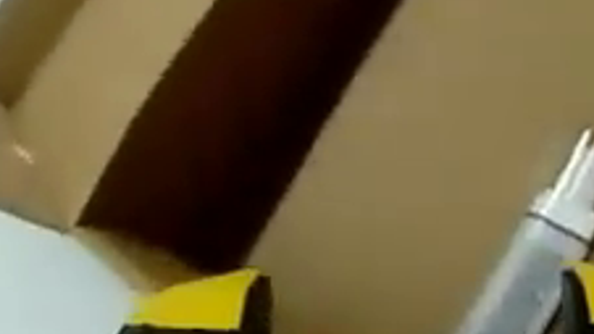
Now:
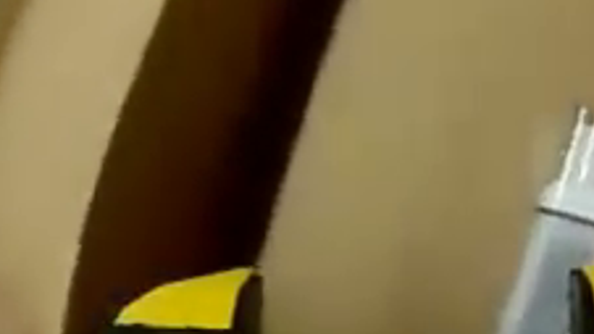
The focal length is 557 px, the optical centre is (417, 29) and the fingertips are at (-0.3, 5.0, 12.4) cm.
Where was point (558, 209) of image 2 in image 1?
[546, 216]
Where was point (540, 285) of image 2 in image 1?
[515, 283]
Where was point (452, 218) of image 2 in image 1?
[451, 213]
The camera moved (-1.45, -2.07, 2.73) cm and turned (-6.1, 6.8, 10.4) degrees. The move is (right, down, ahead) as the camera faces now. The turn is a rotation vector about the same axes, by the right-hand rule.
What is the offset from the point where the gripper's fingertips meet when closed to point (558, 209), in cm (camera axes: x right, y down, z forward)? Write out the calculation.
Match in image 1: (546, 216)
Lens distortion: large, but it mostly cancels out here
Without the rotation = (546, 216) rotated by (6.1, -6.8, -10.4) degrees = (500, 130)
Parallax in y = 130 - 209 = -79 px
Pixels from centre = 130 - 29 = 101 px
Depth = (focal length * move down - pixels from centre * move ahead) / parallax = (557 * (-2.07) - 101 * 2.73) / (-79) = (-1152.99 - 275.73) / (-79) = -1428.72 / (-79) = 18.1 cm
Right of the camera: about 4.9 cm
Down from the camera: about 6.2 cm
Offset = (right, down, depth) - fingertips = (4.9, 6.2, 18.1) - (-0.3, 5.0, 12.4) = (5.2, 1.2, 5.7) cm
Would the fingertips close on that exact spot? no
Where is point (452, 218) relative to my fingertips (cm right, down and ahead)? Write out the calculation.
Match in image 1: (451, 213)
Lens distortion: small
Without the rotation = (451, 213) rotated by (6.1, -6.8, -10.4) degrees = (411, 146)
Parallax in y = 146 - 218 = -72 px
Pixels from centre = 146 - 29 = 117 px
Depth = (focal length * move down - pixels from centre * move ahead) / parallax = (557 * (-2.07) - 117 * 2.73) / (-72) = (-1152.99 - 319.41) / (-72) = -1472.4 / (-72) = 20.5 cm
Right of the camera: about 1.3 cm
Down from the camera: about 7.2 cm
Offset = (right, down, depth) - fingertips = (1.3, 7.2, 20.5) - (-0.3, 5.0, 12.4) = (1.6, 2.2, 8.1) cm
Would the fingertips close on that exact spot? no
